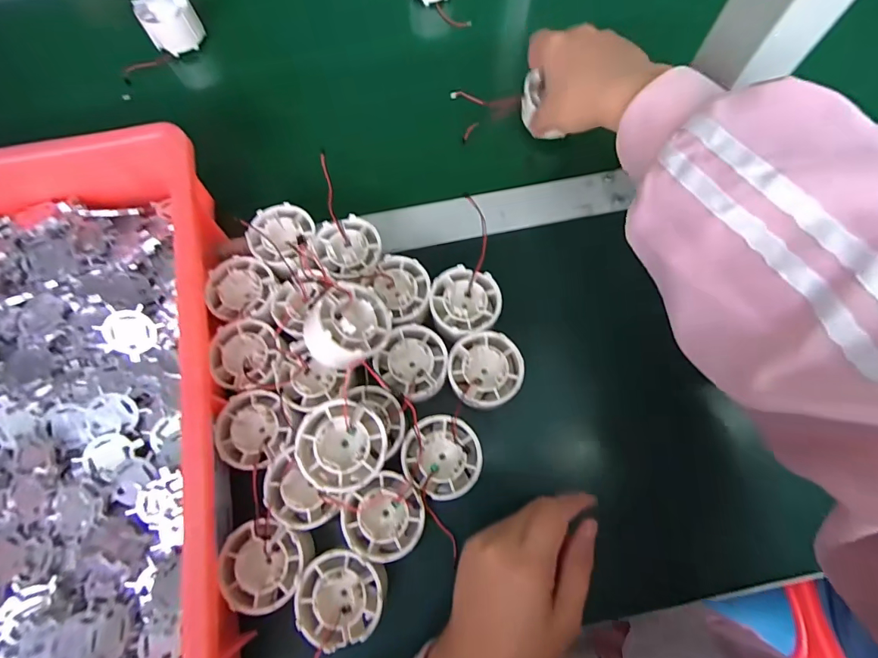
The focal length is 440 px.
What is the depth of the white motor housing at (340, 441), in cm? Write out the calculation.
Opposite edges: (340, 398), (340, 495)
Actual span ≈ 5.8 cm
Apparent span = 495 − 398 = 97 px
Distance from the camera = focal length × actual span ÷ apparent span = 440 × 5.8 ÷ 97 = 26.3 cm
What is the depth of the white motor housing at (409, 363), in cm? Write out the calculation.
Opposite edges: (387, 342), (444, 383)
Actual span ≈ 5.0 cm
Apparent span = √((444 − 387)² + (383 − 342)²) = 70 px
Distance from the camera = focal length × actual span ÷ apparent span = 440 × 5.0 ÷ 70 = 31.4 cm
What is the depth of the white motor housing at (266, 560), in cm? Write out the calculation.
Opposite edges: (263, 517), (263, 615)
Actual span ≈ 6.2 cm
Apparent span = 615 − 517 = 98 px
Distance from the camera = focal length × actual span ÷ apparent span = 440 × 6.2 ÷ 98 = 27.8 cm
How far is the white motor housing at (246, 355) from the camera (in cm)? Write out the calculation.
Opposite edges: (246, 318), (246, 390)
Actual span ≈ 5.2 cm
Apparent span = 390 − 318 = 72 px
Distance from the camera = focal length × actual span ÷ apparent span = 440 × 5.2 ÷ 72 = 31.8 cm
